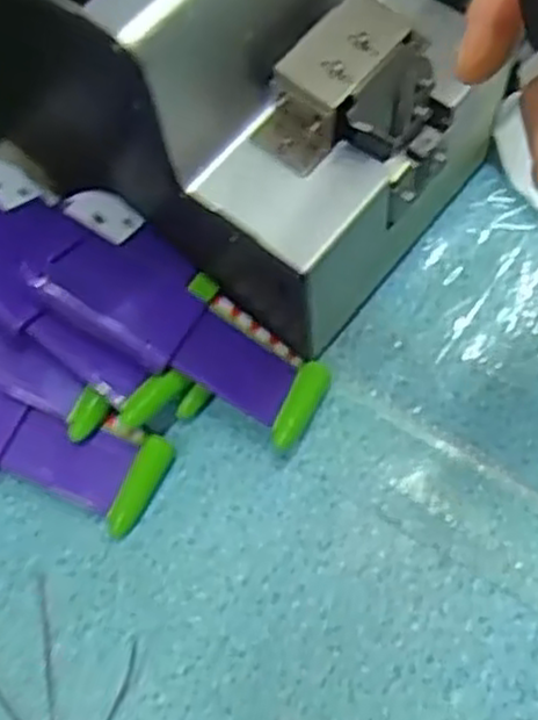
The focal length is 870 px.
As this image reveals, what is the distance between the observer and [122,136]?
0.307 metres

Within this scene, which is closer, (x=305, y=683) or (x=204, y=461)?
(x=305, y=683)

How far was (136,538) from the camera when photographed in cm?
33.1

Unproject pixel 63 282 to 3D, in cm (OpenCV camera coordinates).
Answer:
(-7.3, -2.8, 31.4)

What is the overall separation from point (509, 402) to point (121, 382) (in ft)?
0.488

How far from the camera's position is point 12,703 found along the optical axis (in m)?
0.313

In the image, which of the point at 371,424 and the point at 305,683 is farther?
the point at 371,424

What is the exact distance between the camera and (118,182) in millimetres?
332

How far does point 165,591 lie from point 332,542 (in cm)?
6.2

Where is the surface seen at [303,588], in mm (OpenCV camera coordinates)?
(13, 81, 319)

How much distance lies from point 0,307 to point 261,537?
12.6 cm

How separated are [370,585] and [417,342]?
0.097m

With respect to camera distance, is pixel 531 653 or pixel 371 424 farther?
pixel 371 424

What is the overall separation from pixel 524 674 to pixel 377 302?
148mm

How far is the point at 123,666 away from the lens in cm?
31.5

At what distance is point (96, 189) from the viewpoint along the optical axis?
33.9 centimetres

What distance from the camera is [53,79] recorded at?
11.91 inches

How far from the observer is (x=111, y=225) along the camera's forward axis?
33.5cm

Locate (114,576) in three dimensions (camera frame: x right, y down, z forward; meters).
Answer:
(-0.056, 0.078, 0.327)

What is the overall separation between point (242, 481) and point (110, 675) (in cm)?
8.0

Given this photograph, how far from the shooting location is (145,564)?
32.7 centimetres
